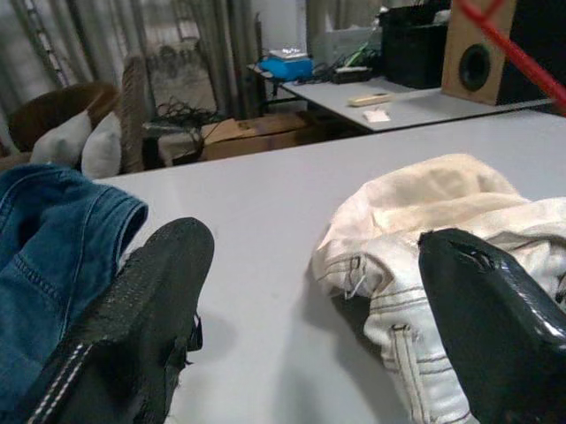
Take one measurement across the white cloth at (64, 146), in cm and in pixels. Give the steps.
Real size ≈ 14.4 cm
Endpoints: (54, 128), (75, 165)
Size in pixels = √((75 − 54)² + (165 − 128)²) = 43 px
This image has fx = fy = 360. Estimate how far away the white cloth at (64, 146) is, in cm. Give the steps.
Distance = focal length × real size ÷ size in pixels = 360 × 14.4 ÷ 43 = 120.6 cm
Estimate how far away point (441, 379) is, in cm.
18.0
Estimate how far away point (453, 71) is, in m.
0.944
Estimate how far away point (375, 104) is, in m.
0.938
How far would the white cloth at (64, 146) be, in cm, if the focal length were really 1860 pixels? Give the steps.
Distance = focal length × real size ÷ size in pixels = 1860 × 14.4 ÷ 43 = 622.9 cm
